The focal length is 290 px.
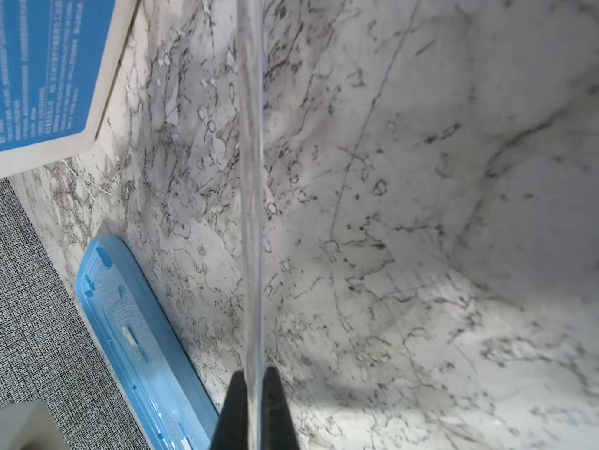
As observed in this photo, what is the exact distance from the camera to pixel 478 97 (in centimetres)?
8.0

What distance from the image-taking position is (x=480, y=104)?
8.0cm

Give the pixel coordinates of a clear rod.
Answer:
(251, 188)

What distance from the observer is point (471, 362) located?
10.6cm

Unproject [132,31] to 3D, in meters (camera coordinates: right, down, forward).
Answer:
(-0.091, -0.098, 0.144)

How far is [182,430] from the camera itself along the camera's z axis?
0.314 meters

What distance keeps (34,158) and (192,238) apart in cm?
12.3

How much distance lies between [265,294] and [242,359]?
0.221ft

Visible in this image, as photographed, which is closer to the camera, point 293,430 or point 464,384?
point 293,430

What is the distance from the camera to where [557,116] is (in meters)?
0.075

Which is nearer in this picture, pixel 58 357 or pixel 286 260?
pixel 286 260

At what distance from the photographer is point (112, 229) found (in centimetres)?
25.4

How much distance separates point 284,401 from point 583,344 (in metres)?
0.077

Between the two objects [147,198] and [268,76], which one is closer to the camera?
[268,76]

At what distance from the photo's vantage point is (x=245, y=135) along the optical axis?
0.124 metres

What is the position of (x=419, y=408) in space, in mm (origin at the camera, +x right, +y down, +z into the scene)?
(45, 67, 124)

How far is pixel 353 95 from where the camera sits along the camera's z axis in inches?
3.75

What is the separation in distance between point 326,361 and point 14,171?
22.9cm
